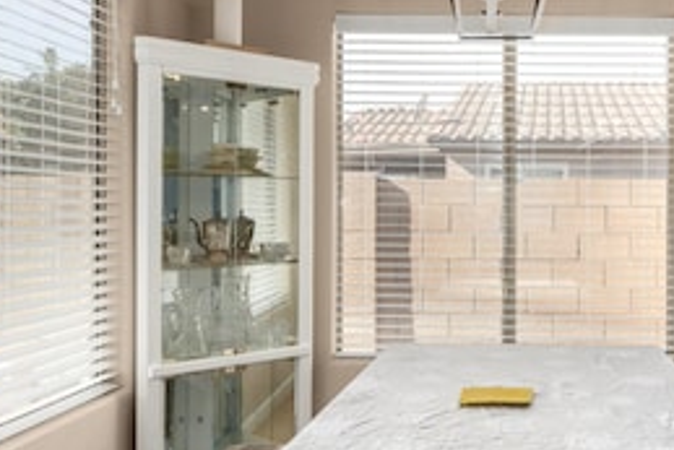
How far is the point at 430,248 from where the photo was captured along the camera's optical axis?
140 inches

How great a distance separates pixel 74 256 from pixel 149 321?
378mm

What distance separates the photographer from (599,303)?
340 cm

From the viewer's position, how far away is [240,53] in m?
3.16

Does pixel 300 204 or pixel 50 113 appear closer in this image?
pixel 50 113

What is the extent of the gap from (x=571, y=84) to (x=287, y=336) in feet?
5.53

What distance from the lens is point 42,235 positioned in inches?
106

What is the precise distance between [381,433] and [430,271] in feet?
6.11

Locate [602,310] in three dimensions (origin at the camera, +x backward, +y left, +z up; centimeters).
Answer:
(-339, -123, -40)

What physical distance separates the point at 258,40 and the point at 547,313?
1.83 metres

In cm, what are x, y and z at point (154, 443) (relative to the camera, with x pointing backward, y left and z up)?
(-308, 63, -80)

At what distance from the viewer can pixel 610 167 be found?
11.0 ft

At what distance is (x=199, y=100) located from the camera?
125 inches

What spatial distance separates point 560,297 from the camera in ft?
11.3

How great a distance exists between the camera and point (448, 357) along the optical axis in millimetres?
2510

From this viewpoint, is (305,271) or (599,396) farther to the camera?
(305,271)

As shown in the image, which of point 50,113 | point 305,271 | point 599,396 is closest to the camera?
point 599,396

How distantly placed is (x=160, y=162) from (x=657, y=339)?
225 centimetres

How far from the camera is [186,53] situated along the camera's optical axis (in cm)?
307

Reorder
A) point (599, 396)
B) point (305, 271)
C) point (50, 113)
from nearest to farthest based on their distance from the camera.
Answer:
point (599, 396) → point (50, 113) → point (305, 271)

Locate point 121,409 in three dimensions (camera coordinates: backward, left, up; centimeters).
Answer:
(-308, 75, -67)

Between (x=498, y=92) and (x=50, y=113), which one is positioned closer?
(x=50, y=113)

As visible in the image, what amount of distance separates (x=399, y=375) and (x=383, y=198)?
4.70 feet
